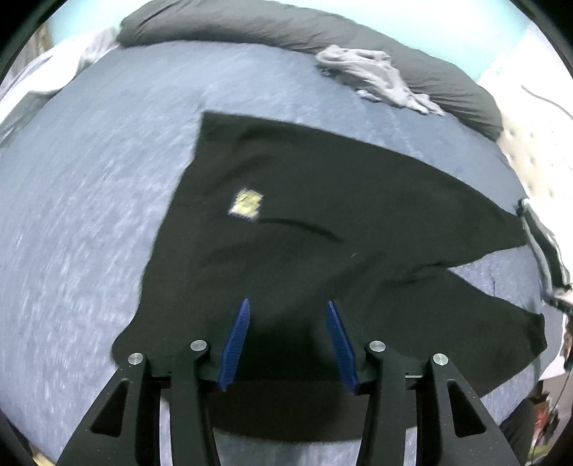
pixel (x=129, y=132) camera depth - 10 inches
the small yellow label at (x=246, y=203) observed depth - 9 inches
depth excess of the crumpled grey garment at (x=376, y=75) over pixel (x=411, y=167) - 5 inches
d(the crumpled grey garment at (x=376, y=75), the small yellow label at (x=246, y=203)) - 23 inches
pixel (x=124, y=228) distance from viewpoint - 8 inches
